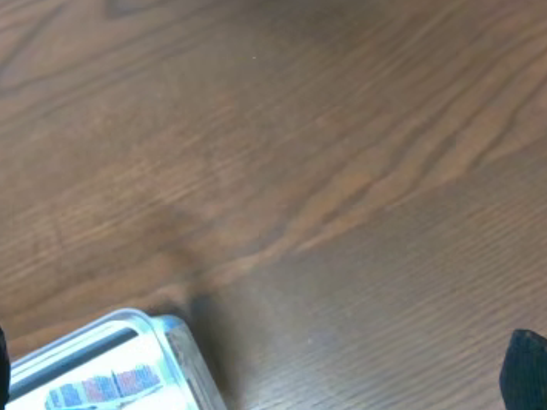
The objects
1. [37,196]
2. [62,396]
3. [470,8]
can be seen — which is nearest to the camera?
[62,396]

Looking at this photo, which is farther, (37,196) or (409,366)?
(37,196)

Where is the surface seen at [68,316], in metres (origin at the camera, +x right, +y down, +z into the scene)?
(-0.164, 0.089, 0.396)

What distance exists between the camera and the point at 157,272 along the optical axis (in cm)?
39.1

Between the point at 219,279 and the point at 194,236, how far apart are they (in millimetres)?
39

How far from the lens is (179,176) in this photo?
0.398 meters

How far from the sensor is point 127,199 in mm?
402

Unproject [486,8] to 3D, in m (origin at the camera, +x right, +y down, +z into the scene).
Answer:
(0.163, -0.151, 0.383)

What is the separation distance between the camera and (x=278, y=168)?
1.275 ft

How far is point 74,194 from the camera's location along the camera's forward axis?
0.408 meters

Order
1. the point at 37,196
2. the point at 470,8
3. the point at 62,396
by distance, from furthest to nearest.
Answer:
the point at 37,196, the point at 470,8, the point at 62,396

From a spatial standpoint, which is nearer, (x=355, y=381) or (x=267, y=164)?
(x=355, y=381)

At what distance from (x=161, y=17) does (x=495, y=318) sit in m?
0.351

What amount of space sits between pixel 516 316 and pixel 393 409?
107 mm

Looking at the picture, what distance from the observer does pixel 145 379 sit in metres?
0.350

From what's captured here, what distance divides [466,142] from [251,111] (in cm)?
16.4

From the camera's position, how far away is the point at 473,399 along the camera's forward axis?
354mm

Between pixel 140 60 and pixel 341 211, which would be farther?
pixel 140 60

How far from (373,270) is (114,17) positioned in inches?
11.89

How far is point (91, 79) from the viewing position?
16.45 inches

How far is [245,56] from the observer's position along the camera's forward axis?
15.86 inches

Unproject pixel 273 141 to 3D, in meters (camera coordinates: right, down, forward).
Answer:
(0.000, -0.050, 0.392)
